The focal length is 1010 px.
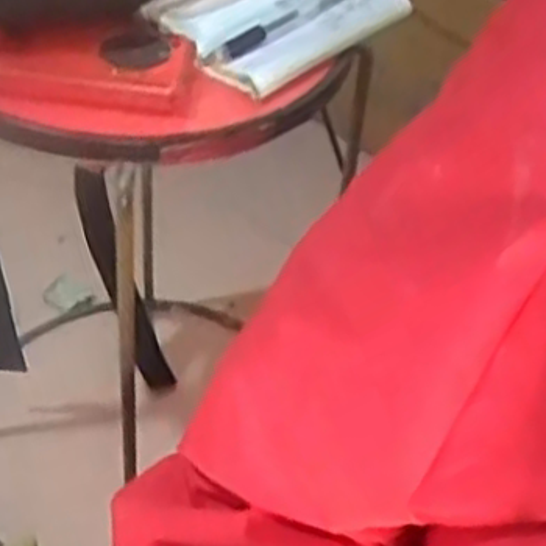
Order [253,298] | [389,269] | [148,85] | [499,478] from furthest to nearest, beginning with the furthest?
1. [253,298]
2. [148,85]
3. [389,269]
4. [499,478]

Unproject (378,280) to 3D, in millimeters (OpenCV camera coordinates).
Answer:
(33, 2, 319)

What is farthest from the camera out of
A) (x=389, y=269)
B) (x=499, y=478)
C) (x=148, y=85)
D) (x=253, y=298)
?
(x=253, y=298)

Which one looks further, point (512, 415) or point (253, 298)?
point (253, 298)

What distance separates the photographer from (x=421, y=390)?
290 mm

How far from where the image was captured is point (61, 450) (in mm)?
1025

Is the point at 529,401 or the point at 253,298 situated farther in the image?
the point at 253,298

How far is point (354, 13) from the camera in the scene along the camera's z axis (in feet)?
2.139

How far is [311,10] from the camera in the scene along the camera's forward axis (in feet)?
2.133

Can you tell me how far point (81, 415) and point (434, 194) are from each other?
0.762m

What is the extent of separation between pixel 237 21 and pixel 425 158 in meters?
0.326

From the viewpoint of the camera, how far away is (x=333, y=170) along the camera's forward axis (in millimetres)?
1130

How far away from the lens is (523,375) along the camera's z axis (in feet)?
0.908

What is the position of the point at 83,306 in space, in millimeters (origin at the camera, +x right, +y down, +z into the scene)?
(-209, 38, 1123)

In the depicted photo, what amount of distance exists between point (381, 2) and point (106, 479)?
588 millimetres

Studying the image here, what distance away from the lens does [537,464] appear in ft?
0.863

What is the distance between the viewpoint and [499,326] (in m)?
0.283

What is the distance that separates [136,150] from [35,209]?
2.103 feet

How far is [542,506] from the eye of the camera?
0.256m

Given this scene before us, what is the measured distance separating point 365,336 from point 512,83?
0.295 feet

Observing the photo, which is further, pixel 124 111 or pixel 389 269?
pixel 124 111

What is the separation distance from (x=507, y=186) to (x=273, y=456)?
12.7 cm

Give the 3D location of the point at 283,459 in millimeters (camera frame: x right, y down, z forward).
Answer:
(4, 65, 351)
